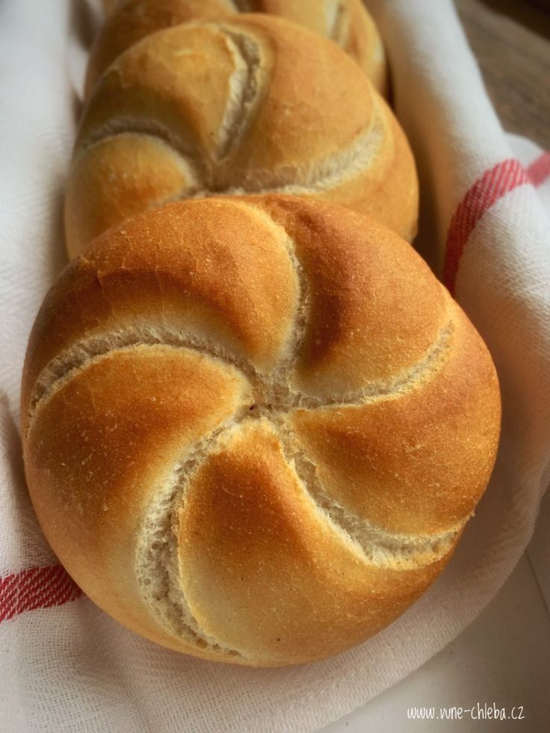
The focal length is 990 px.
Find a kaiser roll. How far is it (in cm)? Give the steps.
Position in the image: (253, 427)
Opposite edges: (36, 319), (462, 528)
Apparent size = sqrt((462 - 36)^2 + (528 - 319)^2) = 475 px
Real size: about 9.8 cm
Depth = focal length * real size / apparent size = 990 * 9.8 / 475 = 20.4 cm
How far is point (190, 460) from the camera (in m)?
0.20
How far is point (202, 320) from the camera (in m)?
0.21
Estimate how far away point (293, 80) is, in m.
0.26
